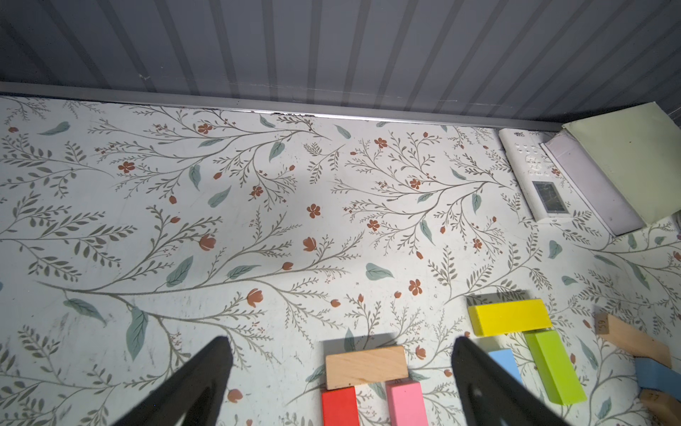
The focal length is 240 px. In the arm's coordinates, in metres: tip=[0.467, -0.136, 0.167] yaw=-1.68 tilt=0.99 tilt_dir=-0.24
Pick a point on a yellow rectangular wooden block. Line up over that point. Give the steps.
Yellow rectangular wooden block: at (523, 315)
Spot straight below the gripper: (309, 351)
Gap right in the picture ≈ 0.232 m
Gap up in the picture ≈ 0.031 m
Picture right, in the arm's axes = (cos(yaw), sin(yaw)) = (cos(-1.68), sin(-1.68)) = (-0.109, -0.994)
Picture up, in the arm's axes = (-sin(yaw), cos(yaw)) = (0.994, -0.109)
Move = gap right × picture right + gap up × picture up = 0.232 × (-0.109, -0.994) + 0.031 × (0.994, -0.109) = (0.006, -0.234) m
Goal = tip + move = (0.467, -0.136) + (0.006, -0.234) = (0.473, -0.370) m
Length of the move = √(0.006² + (-0.234)²) = 0.234 m
Already lined up (within 0.02 m)? 0.234 ≥ 0.02, so no
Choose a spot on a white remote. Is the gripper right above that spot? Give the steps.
White remote: at (533, 166)
Spot straight below the gripper: (309, 351)
Gap right in the picture ≈ 0.324 m
Gap up in the picture ≈ 0.231 m
Picture right, in the arm's axes = (cos(yaw), sin(yaw)) = (cos(-1.68), sin(-1.68)) = (-0.109, -0.994)
Picture up, in the arm's axes = (-sin(yaw), cos(yaw)) = (0.994, -0.109)
Move = gap right × picture right + gap up × picture up = 0.324 × (-0.109, -0.994) + 0.231 × (0.994, -0.109) = (0.194, -0.347) m
Goal = tip + move = (0.467, -0.136) + (0.194, -0.347) = (0.661, -0.483) m
Length of the move = √(0.194² + (-0.347)²) = 0.398 m
Lined up (within 0.02 m)? 0.398 ≥ 0.02, so no
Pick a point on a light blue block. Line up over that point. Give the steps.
Light blue block: at (507, 358)
Spot straight below the gripper: (309, 351)
Gap right in the picture ≈ 0.197 m
Gap up in the picture ≈ -0.007 m
Picture right, in the arm's axes = (cos(yaw), sin(yaw)) = (cos(-1.68), sin(-1.68)) = (-0.109, -0.994)
Picture up, in the arm's axes = (-sin(yaw), cos(yaw)) = (0.994, -0.109)
Move = gap right × picture right + gap up × picture up = 0.197 × (-0.109, -0.994) + (-0.007) × (0.994, -0.109) = (-0.028, -0.195) m
Goal = tip + move = (0.467, -0.136) + (-0.028, -0.195) = (0.439, -0.331) m
Length of the move = √((-0.028)² + (-0.195)²) = 0.197 m
Already lined up (within 0.02 m)? 0.197 ≥ 0.02, so no
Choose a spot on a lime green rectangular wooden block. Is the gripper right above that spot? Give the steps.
Lime green rectangular wooden block: at (564, 388)
Spot straight below the gripper: (309, 351)
Gap right in the picture ≈ 0.254 m
Gap up in the picture ≈ -0.032 m
Picture right, in the arm's axes = (cos(yaw), sin(yaw)) = (cos(-1.68), sin(-1.68)) = (-0.109, -0.994)
Picture up, in the arm's axes = (-sin(yaw), cos(yaw)) = (0.994, -0.109)
Move = gap right × picture right + gap up × picture up = 0.254 × (-0.109, -0.994) + (-0.032) × (0.994, -0.109) = (-0.059, -0.249) m
Goal = tip + move = (0.467, -0.136) + (-0.059, -0.249) = (0.408, -0.385) m
Length of the move = √((-0.059)² + (-0.249)²) = 0.256 m
Lined up (within 0.02 m)? 0.256 ≥ 0.02, so no
